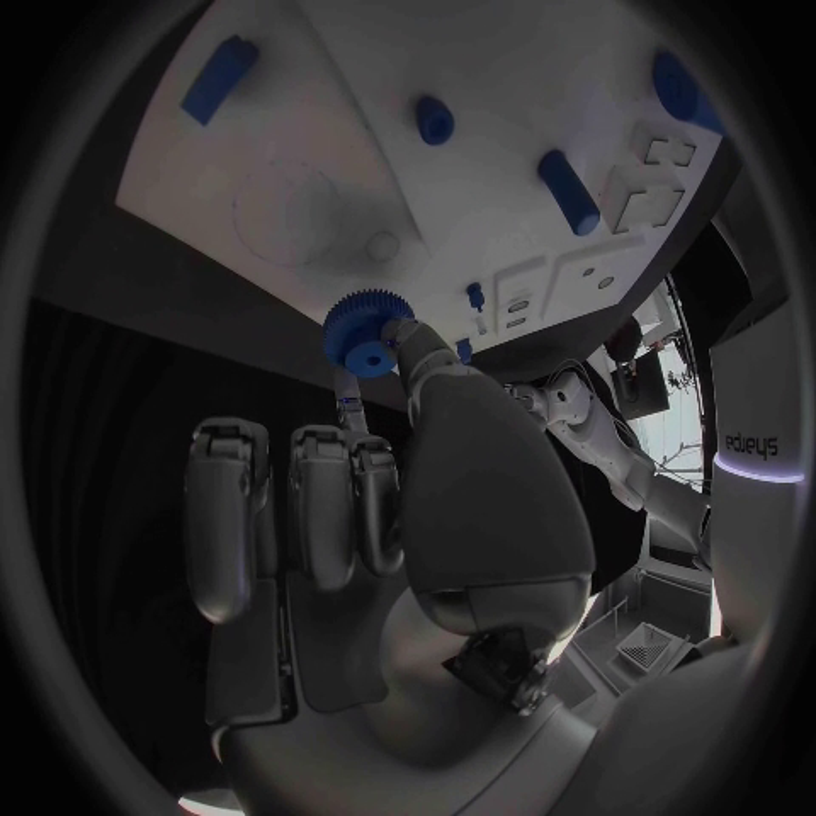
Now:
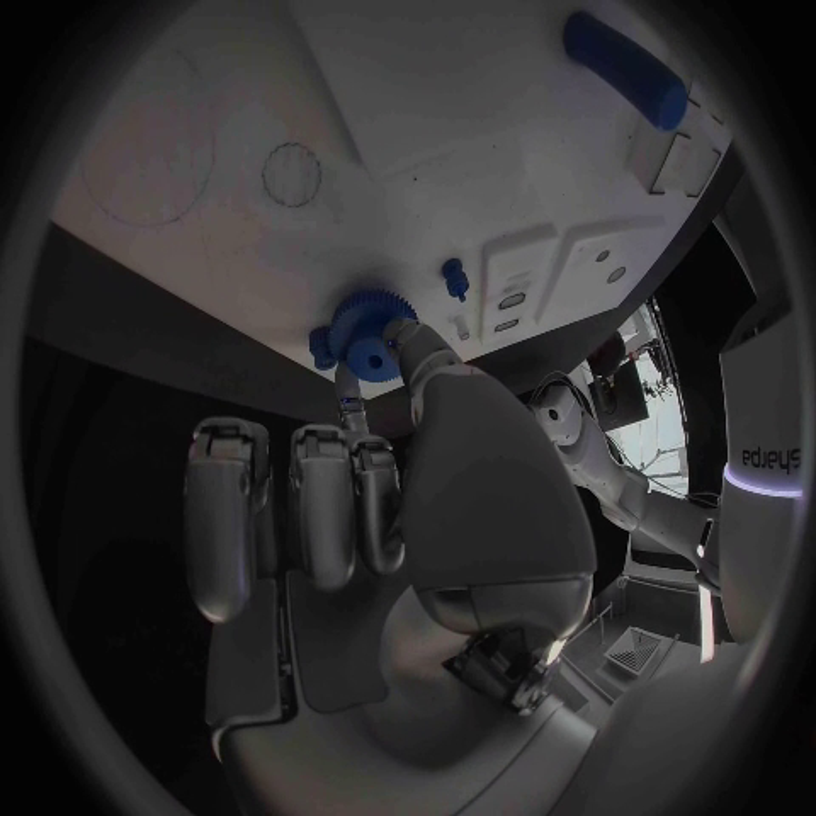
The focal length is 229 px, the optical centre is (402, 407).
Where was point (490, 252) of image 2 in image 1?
[499, 278]
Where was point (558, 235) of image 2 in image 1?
[549, 263]
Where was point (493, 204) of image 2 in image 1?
[499, 251]
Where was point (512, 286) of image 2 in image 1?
[517, 297]
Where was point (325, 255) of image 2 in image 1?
[392, 285]
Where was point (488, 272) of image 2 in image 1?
[498, 290]
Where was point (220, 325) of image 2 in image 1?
[310, 325]
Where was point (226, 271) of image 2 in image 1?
[327, 293]
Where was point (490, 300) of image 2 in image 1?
[501, 307]
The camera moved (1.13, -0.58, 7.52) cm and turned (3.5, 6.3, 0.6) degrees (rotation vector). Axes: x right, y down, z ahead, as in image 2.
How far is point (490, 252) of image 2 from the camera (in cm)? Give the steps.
Match in image 1: (499, 278)
Lens distortion: too large to triangulate
Estimated depth ~ 12.3 cm
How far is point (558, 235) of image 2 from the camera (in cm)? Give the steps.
Match in image 1: (549, 263)
Lens distortion: too large to triangulate
Estimated depth ~ 11.6 cm
